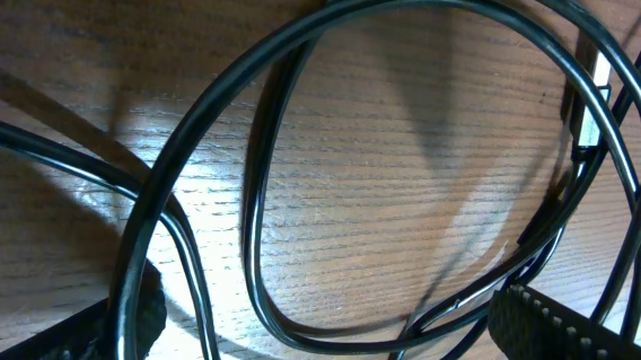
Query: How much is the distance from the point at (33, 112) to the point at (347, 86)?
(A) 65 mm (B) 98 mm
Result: A
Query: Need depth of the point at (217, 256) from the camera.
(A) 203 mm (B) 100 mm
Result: B
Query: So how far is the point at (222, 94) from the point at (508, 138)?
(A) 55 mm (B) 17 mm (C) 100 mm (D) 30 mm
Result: C
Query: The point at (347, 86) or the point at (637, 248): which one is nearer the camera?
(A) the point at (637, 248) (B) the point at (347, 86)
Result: B
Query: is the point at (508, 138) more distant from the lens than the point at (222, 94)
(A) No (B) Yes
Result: B
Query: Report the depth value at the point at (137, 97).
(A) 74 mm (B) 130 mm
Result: A
